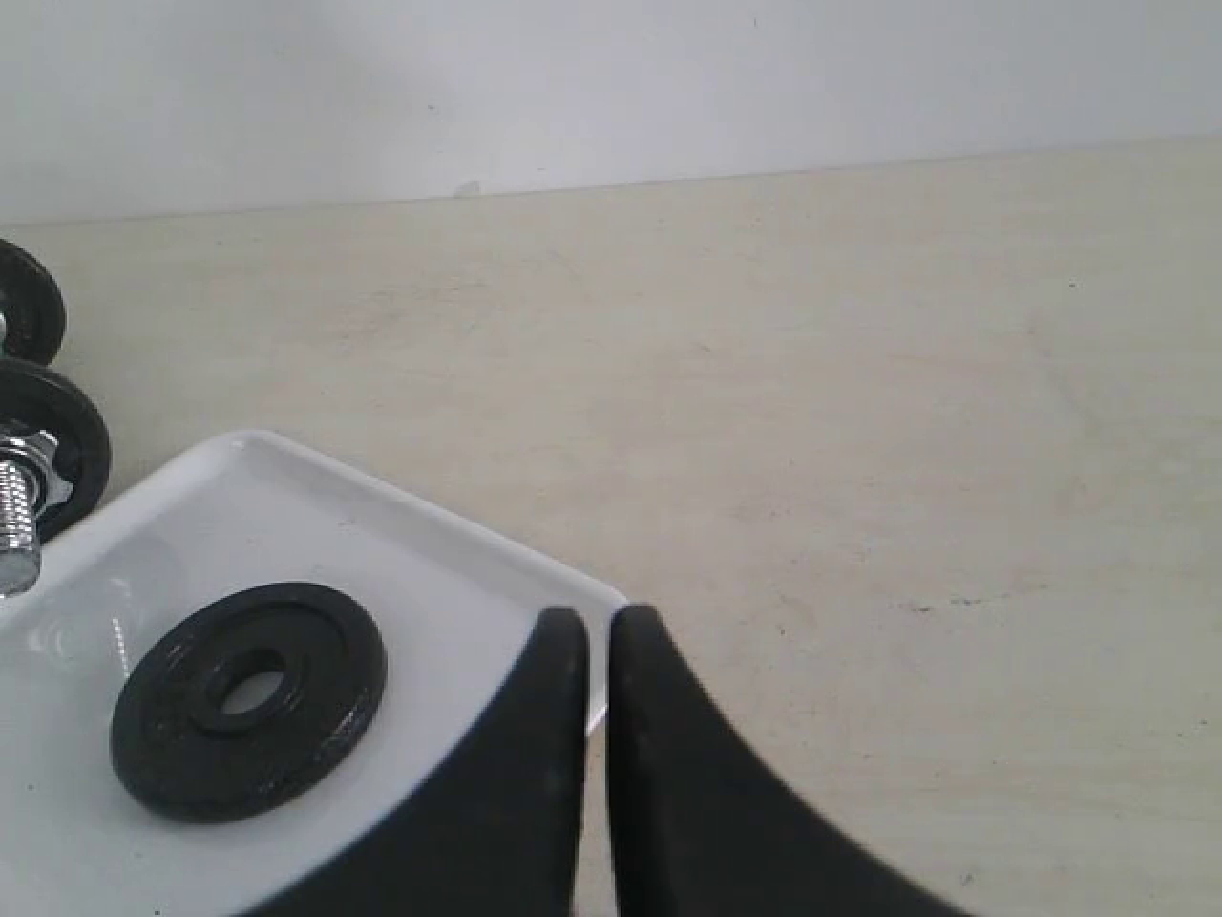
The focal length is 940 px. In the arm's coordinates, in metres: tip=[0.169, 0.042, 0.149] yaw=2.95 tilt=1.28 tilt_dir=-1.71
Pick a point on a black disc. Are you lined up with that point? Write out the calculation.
Black disc: at (201, 763)
Where the gripper would land, going straight down: below the picture
Error right in the picture ~ -0.155 m
Error up in the picture ~ 0.098 m
Picture right, in the arm's axes = (cos(yaw), sin(yaw)) = (cos(2.95), sin(2.95)) = (-0.982, 0.190)
Picture up, in the arm's axes = (-sin(yaw), cos(yaw)) = (-0.190, -0.982)
Move = error right * picture right + error up * picture up = -0.155 * (-0.982, 0.190) + 0.098 * (-0.190, -0.982) = (0.134, -0.126) m
New position = tip + move = (0.169, 0.042) + (0.134, -0.126) = (0.303, -0.084) m
Distance to move = sqrt(0.134**2 + (-0.126)**2) = 0.184 m
Lined up (within 0.02 m)? 0.184 >= 0.02, so no
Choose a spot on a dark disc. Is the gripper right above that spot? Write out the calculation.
Dark disc: at (41, 400)
Where the gripper would land, going straight down: below the picture
Error right in the picture ~ -0.257 m
Error up in the picture ~ 0.248 m
Picture right, in the arm's axes = (cos(yaw), sin(yaw)) = (cos(2.95), sin(2.95)) = (-0.982, 0.190)
Picture up, in the arm's axes = (-sin(yaw), cos(yaw)) = (-0.190, -0.982)
Move = error right * picture right + error up * picture up = -0.257 * (-0.982, 0.190) + 0.248 * (-0.190, -0.982) = (0.205, -0.292) m
New position = tip + move = (0.169, 0.042) + (0.205, -0.292) = (0.374, -0.250) m
Distance to move = sqrt(0.205**2 + (-0.292)**2) = 0.357 m
Lined up (within 0.02 m)? 0.357 >= 0.02, so no
